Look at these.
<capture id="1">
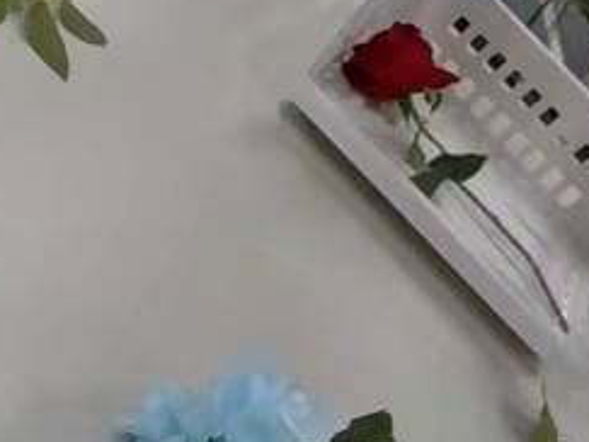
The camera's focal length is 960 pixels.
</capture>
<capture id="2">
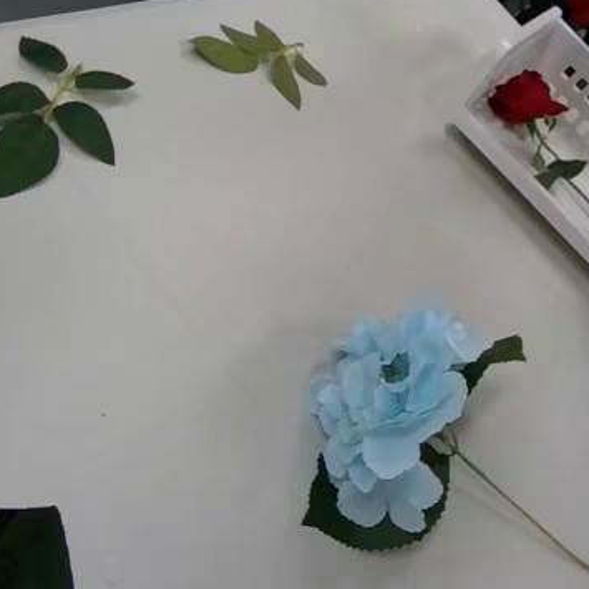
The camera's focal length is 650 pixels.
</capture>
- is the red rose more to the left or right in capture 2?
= right
